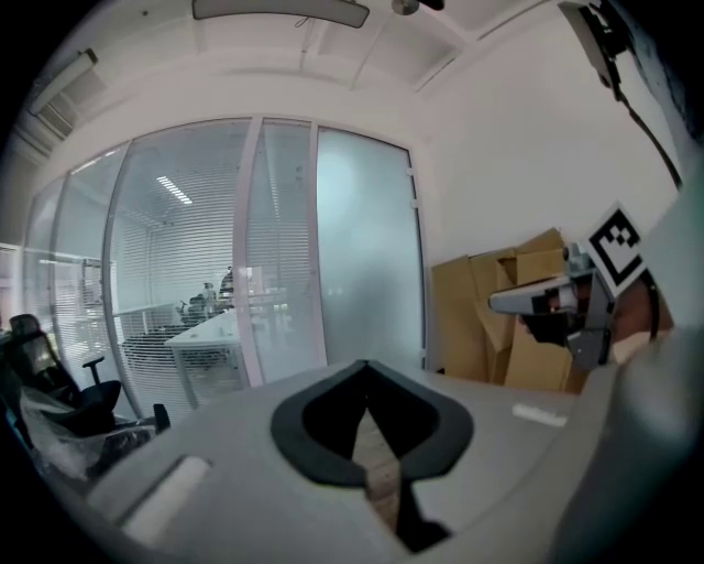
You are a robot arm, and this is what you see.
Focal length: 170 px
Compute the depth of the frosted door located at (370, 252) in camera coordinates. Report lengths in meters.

1.129 meters

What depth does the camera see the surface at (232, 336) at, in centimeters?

76.8 centimeters

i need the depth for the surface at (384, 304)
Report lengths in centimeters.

116.5 centimeters

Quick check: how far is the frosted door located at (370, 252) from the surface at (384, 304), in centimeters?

38.1 centimeters

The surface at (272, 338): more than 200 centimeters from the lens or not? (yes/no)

No

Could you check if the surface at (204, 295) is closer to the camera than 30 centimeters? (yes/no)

No

